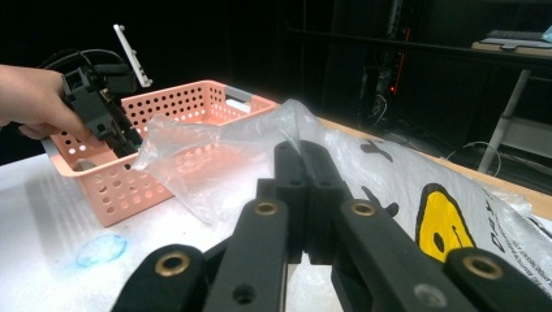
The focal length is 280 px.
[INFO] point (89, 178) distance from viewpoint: 29.3 cm
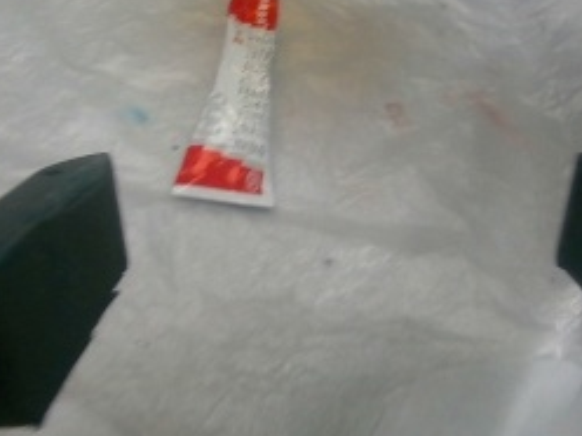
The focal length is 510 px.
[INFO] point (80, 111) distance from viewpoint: 19.1 cm
